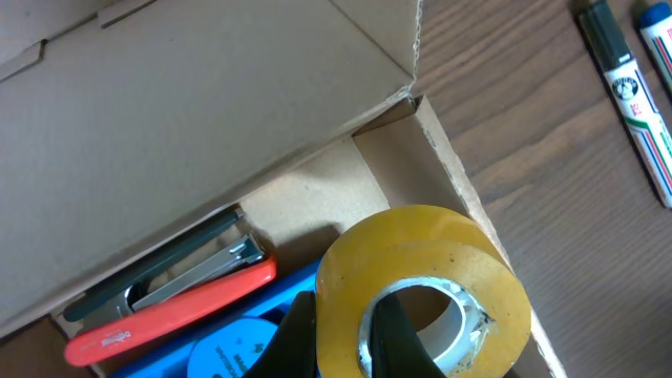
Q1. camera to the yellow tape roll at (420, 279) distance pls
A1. approximately 7.5 centimeters

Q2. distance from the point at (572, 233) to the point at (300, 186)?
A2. approximately 17.1 centimeters

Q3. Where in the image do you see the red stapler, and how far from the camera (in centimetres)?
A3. (169, 309), 16.0 centimeters

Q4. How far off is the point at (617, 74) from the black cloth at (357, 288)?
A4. no black cloth visible

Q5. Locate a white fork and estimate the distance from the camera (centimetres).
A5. not found

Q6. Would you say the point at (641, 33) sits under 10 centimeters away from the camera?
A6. no

